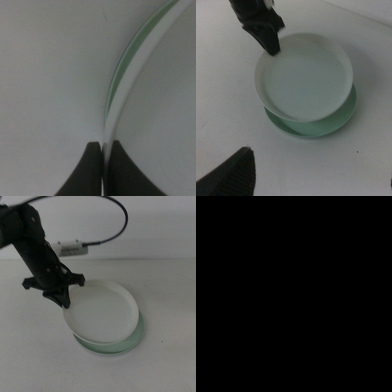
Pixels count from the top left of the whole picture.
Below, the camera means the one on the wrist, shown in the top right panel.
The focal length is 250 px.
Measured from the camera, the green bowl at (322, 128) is 46.4 cm away.
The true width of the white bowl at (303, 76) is 18.7 cm.
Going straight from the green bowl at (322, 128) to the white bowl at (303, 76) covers 10.8 cm.
